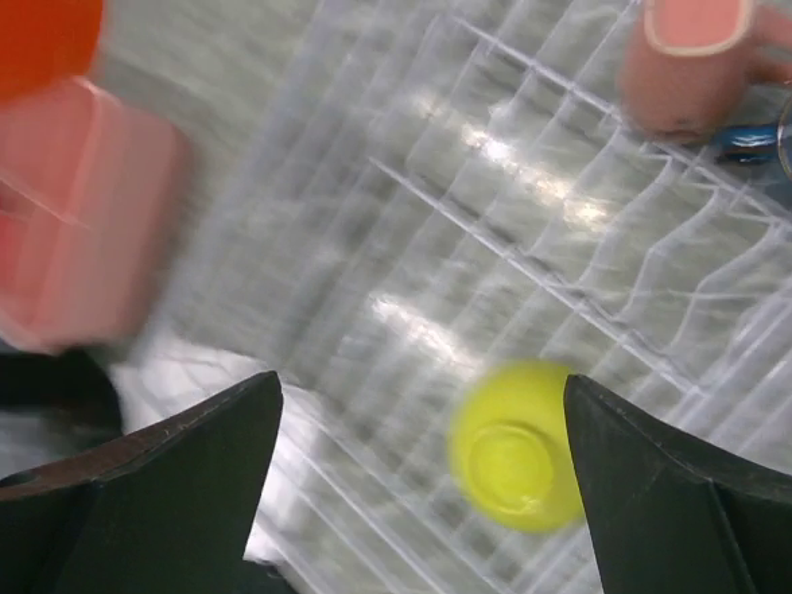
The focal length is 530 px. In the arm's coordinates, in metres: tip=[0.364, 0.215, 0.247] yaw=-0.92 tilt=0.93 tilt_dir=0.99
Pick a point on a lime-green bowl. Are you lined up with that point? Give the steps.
Lime-green bowl: pixel (511, 458)
Where the gripper would land if lowered vertically: (570, 342)
Offset right in the image: about -0.019 m
Offset up in the image: about -0.062 m
Image right, in the arm's axes = (cos(yaw), sin(yaw)) = (cos(-0.92), sin(-0.92)) = (0.606, -0.796)
Image up, in the arm's axes = (-sin(yaw), cos(yaw)) = (0.796, 0.606)
Move = offset right * image right + offset up * image up = -0.019 * (0.606, -0.796) + (-0.062) * (0.796, 0.606) = (-0.061, -0.022) m
Target = tip + move = (0.364, 0.215) + (-0.061, -0.022) = (0.303, 0.193) m
Distance to move = sqrt((-0.061)^2 + (-0.022)^2) = 0.065 m
Lined up (within 0.02 m)? 0.065 >= 0.02, so no
